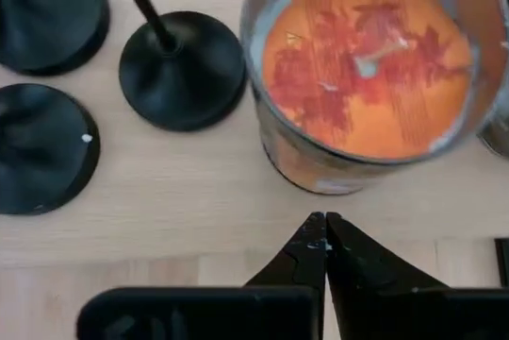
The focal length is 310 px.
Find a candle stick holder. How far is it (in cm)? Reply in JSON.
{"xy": [181, 62], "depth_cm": 15.4}
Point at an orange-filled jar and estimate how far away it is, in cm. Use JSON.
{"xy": [378, 71], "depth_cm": 9.5}
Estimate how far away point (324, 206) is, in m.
0.165
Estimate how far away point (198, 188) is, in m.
0.163
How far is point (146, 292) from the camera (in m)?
0.037
